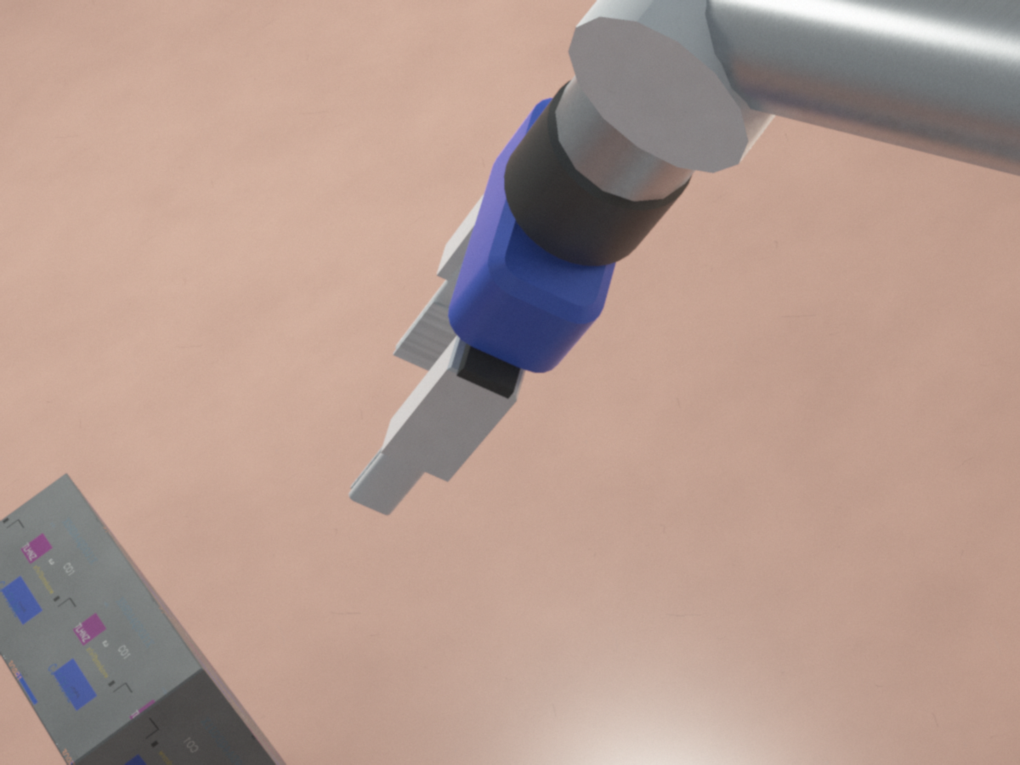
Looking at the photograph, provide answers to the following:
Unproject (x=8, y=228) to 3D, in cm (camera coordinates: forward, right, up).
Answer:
(186.9, -29.7, 9.2)

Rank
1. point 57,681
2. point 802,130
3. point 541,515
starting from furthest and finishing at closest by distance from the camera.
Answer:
point 802,130, point 541,515, point 57,681

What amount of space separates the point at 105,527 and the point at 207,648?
23.2 cm

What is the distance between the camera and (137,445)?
5.469 feet

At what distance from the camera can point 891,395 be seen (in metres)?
1.451

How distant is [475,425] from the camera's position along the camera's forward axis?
1110 millimetres

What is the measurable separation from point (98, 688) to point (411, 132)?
60.7cm

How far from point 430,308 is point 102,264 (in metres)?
0.636

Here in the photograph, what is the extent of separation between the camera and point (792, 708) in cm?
134.2

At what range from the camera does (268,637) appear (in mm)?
1516

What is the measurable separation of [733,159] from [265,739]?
0.501 meters

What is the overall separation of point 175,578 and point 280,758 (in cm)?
18.8

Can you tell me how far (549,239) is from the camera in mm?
1052

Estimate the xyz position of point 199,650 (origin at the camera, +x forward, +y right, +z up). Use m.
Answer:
(1.367, -0.135, -0.116)

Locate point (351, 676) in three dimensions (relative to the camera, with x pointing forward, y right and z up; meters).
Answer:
(1.472, -0.074, -0.137)

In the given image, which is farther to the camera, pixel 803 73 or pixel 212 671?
pixel 212 671

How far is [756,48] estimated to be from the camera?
924 mm

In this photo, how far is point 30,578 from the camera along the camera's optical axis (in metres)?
1.290

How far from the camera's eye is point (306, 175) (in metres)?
1.776

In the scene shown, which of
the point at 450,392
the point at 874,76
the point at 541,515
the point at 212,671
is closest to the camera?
the point at 874,76

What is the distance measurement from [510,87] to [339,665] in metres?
0.411
